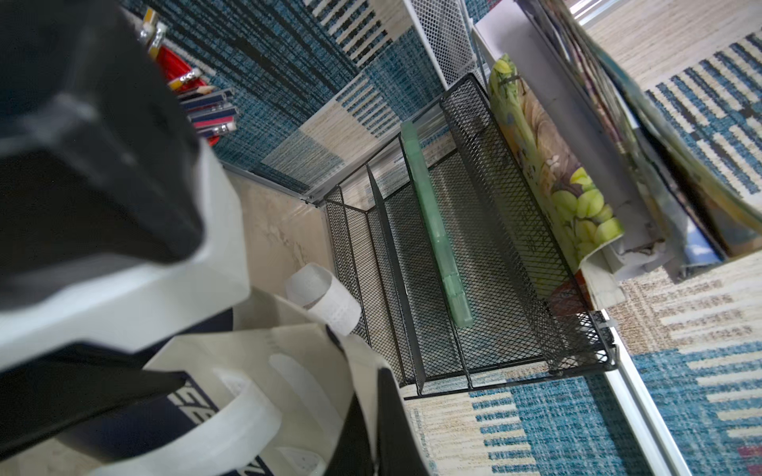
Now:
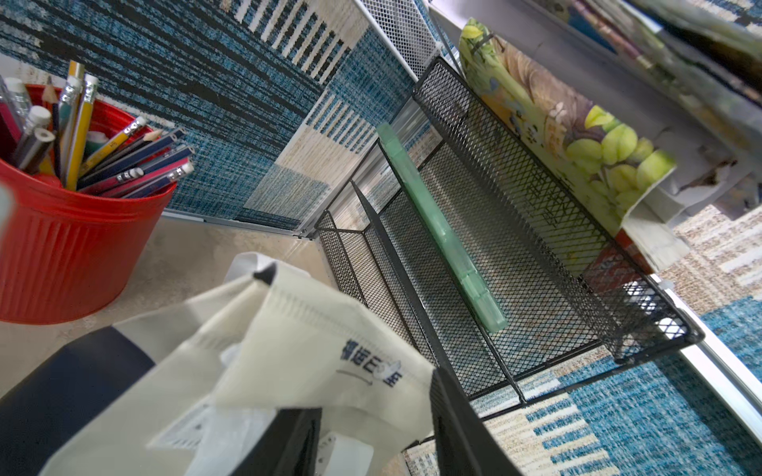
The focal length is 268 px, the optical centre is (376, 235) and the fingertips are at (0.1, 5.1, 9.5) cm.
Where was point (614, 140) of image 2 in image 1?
[587, 199]
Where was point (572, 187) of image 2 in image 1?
[552, 225]
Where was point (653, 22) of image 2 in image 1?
[633, 120]
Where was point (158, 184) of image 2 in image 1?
[203, 135]
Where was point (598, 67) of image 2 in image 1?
[594, 133]
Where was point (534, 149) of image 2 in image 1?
[531, 184]
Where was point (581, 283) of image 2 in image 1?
[545, 305]
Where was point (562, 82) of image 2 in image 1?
[562, 139]
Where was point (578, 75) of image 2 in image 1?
[576, 136]
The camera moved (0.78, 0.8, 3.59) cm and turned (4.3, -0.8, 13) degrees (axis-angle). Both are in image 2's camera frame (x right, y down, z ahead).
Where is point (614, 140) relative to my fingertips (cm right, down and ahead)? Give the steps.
Same point in image 1: (587, 199)
Lens distortion: small
With the camera's turn undone = (587, 199) rotated by (-4.3, 0.8, -13) degrees = (579, 172)
Disparity in x = 579 - 614 = -35 px
Pixels from centre = 579 - 376 = 203 px
Depth = (focal length · move right - pixels from centre · move ahead) / disparity = (268 · 0.78 - 203 · 3.59) / (-35) = (209.04 - 728.77) / (-35) = -519.73 / (-35) = 14.8 cm
Right of the camera ≈ 13.1 cm
Down from the camera ≈ -5.0 cm
From the fingertips = (right, down, depth) - fingertips = (13.1, -5.0, 14.8) - (0.1, 5.1, 9.5) = (13.0, -10.1, 5.3) cm
Is that point where the fingertips would close? no
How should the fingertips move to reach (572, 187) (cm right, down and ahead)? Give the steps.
Same point in image 1: (552, 225)
Lens distortion: small
With the camera's turn undone = (552, 225) rotated by (-4.3, 0.8, -13) degrees = (552, 205)
Disparity in x = 552 - 572 = -20 px
Pixels from centre = 552 - 376 = 176 px
Depth = (focal length · move right - pixels from centre · move ahead) / disparity = (268 · 0.78 - 176 · 3.59) / (-20) = (209.04 - 631.84) / (-20) = -422.8 / (-20) = 21.1 cm
Right of the camera ≈ 15.4 cm
Down from the camera ≈ -3.5 cm
From the fingertips = (right, down, depth) - fingertips = (15.4, -3.5, 21.1) - (0.1, 5.1, 9.5) = (15.3, -8.6, 11.6) cm
Is that point where the fingertips would close? no
